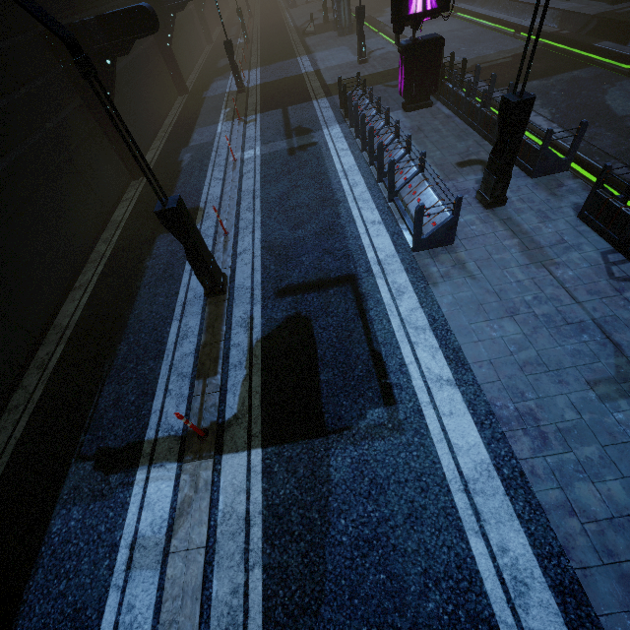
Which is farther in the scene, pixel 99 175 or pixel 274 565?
pixel 99 175

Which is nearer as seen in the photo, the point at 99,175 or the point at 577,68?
the point at 99,175

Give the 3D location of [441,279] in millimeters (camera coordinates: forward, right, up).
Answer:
(7098, 2850, 810)

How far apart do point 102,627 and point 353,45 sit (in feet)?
97.9

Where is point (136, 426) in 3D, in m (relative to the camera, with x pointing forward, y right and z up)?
(6.06, -3.44, -2.15)

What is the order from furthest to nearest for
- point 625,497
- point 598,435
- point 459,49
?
point 459,49 > point 598,435 > point 625,497

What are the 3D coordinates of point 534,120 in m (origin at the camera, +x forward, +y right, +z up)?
(11.70, 8.13, 7.22)

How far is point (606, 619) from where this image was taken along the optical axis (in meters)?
3.51

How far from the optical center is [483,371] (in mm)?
5562

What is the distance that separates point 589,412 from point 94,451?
27.8ft

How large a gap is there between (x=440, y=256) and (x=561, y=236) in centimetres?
273

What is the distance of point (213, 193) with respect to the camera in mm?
11648

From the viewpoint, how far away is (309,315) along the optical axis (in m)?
7.09

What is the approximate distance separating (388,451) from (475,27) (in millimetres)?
32410

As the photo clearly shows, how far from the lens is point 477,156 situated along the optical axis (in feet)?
33.2

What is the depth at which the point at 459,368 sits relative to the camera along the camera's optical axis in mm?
5676

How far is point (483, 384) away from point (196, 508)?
5.13 metres

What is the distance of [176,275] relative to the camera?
8875 millimetres

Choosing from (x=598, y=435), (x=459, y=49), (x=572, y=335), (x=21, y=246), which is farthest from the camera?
(x=459, y=49)

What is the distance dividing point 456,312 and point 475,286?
0.86 meters

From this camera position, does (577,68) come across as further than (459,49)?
No

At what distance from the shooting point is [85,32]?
1009 cm

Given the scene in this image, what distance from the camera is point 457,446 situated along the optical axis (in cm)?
488
